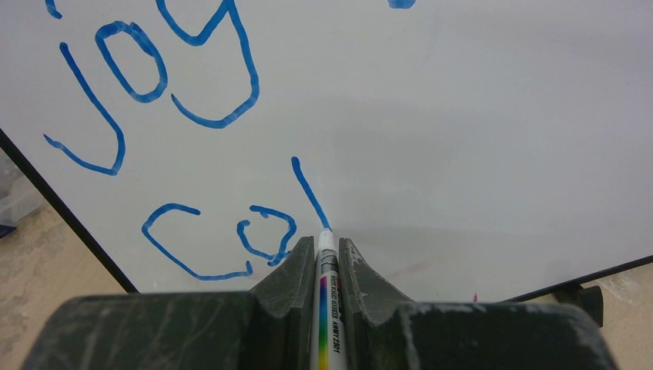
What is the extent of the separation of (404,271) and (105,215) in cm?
17.0

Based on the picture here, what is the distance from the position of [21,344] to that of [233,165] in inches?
13.83

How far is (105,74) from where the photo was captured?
14.2 cm

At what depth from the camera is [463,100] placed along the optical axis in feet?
0.536

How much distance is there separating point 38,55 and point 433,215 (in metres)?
0.199

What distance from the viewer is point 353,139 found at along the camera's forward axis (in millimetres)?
166

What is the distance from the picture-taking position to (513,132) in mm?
174

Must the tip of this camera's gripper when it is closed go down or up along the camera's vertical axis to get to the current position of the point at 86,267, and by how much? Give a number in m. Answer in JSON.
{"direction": "down", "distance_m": 0.054}

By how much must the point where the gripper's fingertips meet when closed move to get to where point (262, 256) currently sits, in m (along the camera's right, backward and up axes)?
(-0.038, -0.043, -0.012)

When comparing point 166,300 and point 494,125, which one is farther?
point 494,125

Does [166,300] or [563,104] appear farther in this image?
[563,104]

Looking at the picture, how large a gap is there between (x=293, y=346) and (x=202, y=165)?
0.413 ft

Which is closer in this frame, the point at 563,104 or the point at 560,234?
the point at 563,104

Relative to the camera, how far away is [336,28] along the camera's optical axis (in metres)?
0.144

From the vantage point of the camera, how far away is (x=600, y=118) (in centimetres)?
17.6

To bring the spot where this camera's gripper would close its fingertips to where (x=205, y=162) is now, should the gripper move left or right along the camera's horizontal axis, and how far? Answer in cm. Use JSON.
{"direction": "left", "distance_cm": 6.0}

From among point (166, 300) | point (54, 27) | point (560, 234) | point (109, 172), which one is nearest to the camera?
point (166, 300)

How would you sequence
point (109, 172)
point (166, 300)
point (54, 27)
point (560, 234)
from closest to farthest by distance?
point (166, 300) → point (54, 27) → point (109, 172) → point (560, 234)

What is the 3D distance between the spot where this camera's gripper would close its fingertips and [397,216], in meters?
0.057

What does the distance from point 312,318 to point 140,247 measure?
131 millimetres

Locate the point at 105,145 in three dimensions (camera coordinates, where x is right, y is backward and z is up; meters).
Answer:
(-0.106, -0.154, 0.021)

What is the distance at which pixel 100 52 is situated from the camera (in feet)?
0.453

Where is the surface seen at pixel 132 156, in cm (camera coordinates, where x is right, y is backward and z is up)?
(-9.5, -15.8, 1.6)

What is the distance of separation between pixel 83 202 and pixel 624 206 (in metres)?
0.307

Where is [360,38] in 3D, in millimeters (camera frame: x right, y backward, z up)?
(12, -147, 66)

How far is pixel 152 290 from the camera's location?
0.636 ft

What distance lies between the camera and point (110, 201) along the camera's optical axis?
16.7cm
